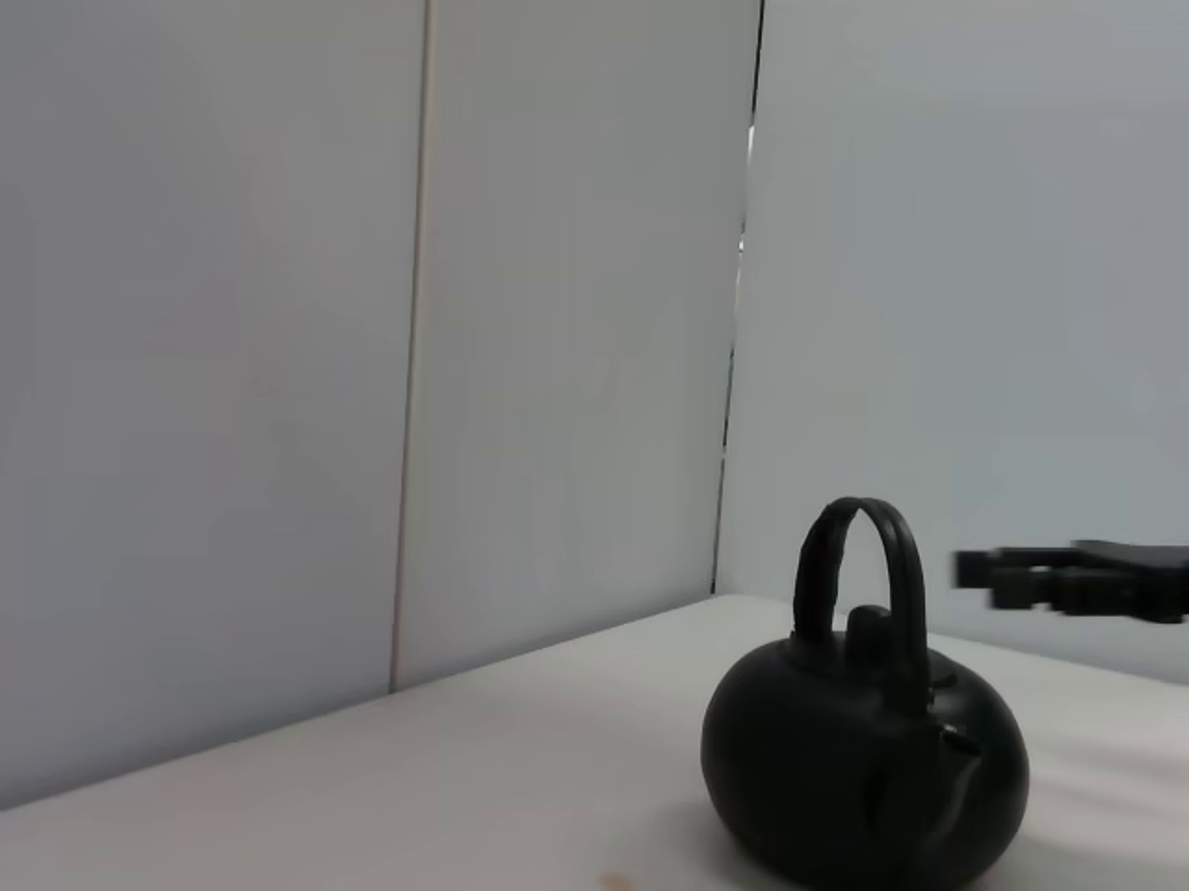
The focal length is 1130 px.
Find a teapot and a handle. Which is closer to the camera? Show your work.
Teapot: pixel (864, 761), depth ≈ 41.4 cm
Handle: pixel (814, 598), depth ≈ 47.8 cm
Comparison: 41.4 < 47.8
Closer to the camera: teapot
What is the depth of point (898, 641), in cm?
42.7
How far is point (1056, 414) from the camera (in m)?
0.846
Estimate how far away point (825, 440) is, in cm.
94.2
